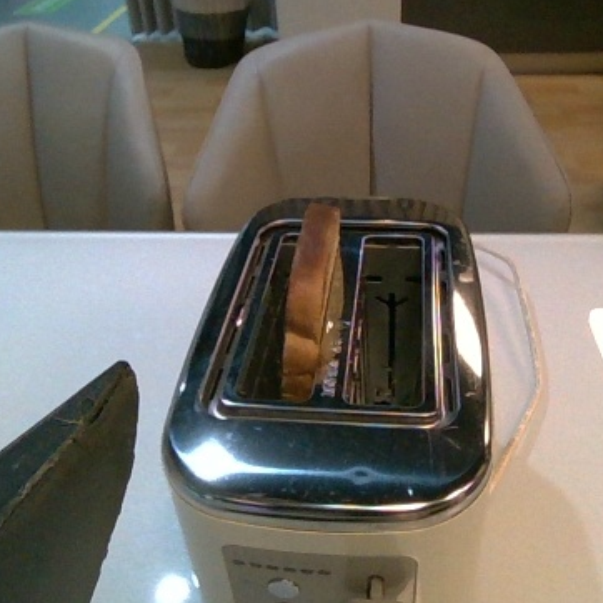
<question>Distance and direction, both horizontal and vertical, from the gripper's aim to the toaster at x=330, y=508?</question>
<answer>left by 1.8 cm, down by 15.8 cm</answer>
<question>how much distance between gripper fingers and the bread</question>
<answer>24.4 cm</answer>
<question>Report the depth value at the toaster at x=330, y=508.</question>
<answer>26.7 cm</answer>
